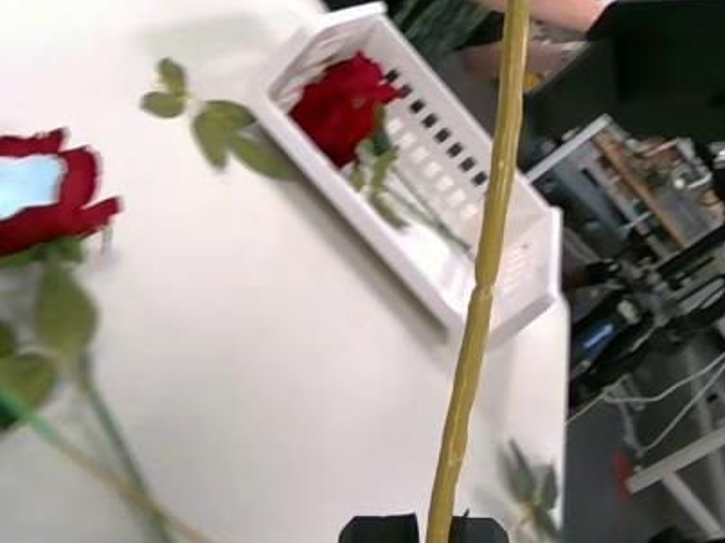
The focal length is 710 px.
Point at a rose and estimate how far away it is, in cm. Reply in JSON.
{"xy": [340, 106], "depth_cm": 69.9}
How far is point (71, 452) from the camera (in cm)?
35.4
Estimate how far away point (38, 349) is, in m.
0.363
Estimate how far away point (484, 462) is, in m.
0.648
